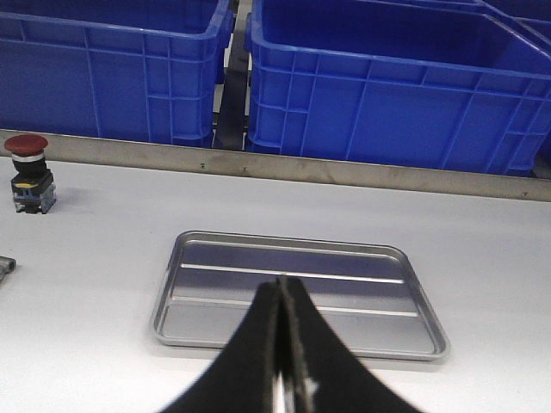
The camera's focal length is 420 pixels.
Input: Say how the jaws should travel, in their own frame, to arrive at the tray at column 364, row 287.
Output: 8.2 centimeters right / 15.0 centimeters down / 24.8 centimeters forward
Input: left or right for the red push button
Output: Left
